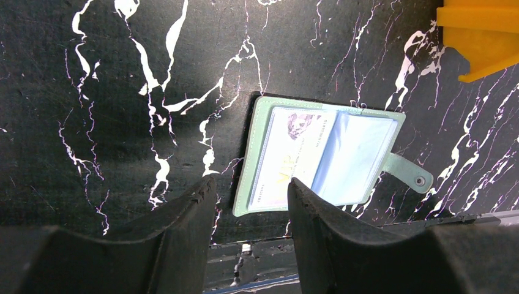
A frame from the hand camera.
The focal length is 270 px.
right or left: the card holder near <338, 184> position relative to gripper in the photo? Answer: Right.
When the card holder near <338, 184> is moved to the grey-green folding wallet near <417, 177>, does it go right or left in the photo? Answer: Right.
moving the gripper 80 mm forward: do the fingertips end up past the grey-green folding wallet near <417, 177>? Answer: Yes.
